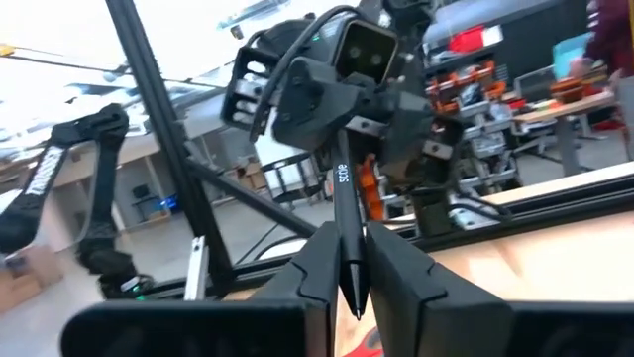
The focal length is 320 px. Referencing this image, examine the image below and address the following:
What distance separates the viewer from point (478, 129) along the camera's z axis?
5.984 ft

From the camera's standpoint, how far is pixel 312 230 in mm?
489

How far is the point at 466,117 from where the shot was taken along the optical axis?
6.152ft

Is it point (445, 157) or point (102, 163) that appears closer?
point (445, 157)

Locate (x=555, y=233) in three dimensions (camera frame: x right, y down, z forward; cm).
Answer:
(29.4, 6.7, 39.1)

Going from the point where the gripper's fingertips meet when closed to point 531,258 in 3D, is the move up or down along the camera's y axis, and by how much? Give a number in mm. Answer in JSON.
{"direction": "down", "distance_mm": 71}

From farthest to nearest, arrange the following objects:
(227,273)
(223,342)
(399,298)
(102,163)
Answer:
(102,163)
(227,273)
(399,298)
(223,342)

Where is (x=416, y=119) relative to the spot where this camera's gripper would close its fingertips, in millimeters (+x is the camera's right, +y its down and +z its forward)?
(62, -63, 124)

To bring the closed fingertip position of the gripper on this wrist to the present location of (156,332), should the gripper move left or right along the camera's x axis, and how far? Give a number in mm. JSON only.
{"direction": "left", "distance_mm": 29}

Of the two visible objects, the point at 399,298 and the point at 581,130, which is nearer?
the point at 399,298

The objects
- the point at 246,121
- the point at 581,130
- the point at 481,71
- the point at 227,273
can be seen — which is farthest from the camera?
the point at 581,130

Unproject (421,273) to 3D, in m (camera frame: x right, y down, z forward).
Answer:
(0.022, 0.020, 0.068)

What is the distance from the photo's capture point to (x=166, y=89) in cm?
50.8

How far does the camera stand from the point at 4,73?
11.671 ft

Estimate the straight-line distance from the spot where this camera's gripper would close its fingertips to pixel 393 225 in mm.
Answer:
484

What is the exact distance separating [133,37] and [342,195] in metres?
0.520

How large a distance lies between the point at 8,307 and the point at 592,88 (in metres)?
6.492

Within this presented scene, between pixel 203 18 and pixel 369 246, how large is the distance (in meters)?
4.407

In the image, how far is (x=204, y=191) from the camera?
1.734 ft

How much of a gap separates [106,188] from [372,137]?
24.06 inches

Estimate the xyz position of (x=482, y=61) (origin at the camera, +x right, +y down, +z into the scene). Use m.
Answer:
(0.961, -0.685, 1.842)

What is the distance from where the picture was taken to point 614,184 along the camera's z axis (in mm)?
426

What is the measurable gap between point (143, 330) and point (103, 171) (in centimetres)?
74.1

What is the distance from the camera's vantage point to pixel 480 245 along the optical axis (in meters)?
0.425

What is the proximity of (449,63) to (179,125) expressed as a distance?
5.869 ft

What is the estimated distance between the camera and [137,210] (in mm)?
4728

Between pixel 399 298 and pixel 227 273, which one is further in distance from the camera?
pixel 227 273
